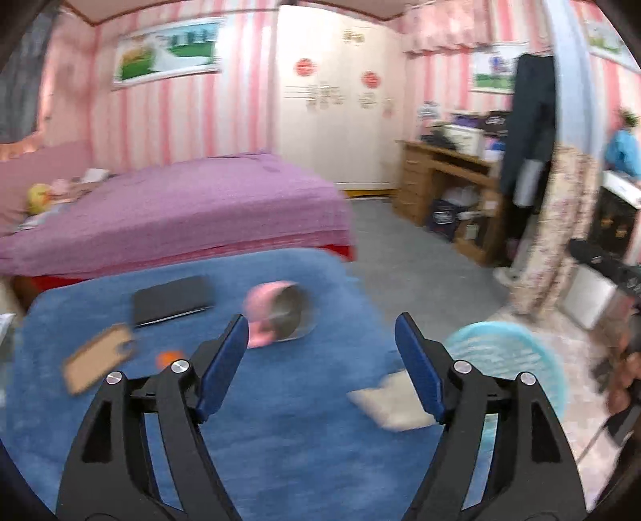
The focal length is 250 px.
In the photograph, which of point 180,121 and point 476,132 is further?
point 180,121

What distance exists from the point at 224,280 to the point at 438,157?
78.12 inches

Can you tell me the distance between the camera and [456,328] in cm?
101.4

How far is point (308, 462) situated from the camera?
183 mm

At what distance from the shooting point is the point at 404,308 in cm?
114.7

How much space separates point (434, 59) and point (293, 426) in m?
3.14

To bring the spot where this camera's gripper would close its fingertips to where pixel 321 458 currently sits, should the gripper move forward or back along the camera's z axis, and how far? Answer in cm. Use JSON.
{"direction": "forward", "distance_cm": 5.7}

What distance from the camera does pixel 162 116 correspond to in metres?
2.00

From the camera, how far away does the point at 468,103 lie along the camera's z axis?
173.4 cm

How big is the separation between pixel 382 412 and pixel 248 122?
293.5 cm

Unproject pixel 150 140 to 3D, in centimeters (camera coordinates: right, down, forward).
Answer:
(-188.8, -128.5, 206.4)

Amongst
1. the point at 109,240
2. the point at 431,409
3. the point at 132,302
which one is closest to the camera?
the point at 431,409

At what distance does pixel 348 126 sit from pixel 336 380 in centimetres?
256.0

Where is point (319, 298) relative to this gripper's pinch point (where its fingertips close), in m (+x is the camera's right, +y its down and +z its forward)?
(-0.002, 0.036, 0.274)

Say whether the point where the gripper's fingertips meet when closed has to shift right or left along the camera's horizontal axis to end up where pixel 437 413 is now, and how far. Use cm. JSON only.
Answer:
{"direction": "right", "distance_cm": 3.6}

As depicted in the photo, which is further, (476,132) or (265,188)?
(476,132)

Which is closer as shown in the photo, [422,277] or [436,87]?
[422,277]

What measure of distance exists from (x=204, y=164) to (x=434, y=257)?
6.524 ft

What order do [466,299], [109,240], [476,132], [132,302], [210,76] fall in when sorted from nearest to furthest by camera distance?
[132,302] → [109,240] → [466,299] → [476,132] → [210,76]

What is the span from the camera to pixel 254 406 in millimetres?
237

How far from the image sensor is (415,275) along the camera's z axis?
55.37 inches

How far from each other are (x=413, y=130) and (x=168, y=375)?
3147 millimetres

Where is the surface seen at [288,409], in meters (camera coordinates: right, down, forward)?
(-0.036, 0.173, 0.239)

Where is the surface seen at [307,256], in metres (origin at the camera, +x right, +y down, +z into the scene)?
(-0.026, 0.002, 0.515)

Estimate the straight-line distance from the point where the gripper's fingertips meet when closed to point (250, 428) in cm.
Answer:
18.8

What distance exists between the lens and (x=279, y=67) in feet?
5.89

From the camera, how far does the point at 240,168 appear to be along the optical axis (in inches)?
62.33
